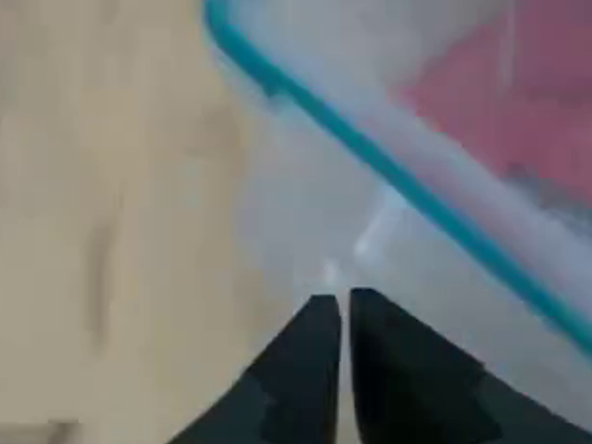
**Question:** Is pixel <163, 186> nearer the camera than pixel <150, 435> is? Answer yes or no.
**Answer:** no

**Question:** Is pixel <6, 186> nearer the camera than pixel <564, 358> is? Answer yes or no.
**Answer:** no

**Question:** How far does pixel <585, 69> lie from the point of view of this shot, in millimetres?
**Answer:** about 200 millimeters

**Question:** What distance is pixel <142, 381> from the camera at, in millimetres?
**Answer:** about 179 millimeters

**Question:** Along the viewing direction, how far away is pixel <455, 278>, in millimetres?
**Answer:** about 180 millimeters

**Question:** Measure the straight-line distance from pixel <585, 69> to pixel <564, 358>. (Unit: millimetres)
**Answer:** about 94 millimeters

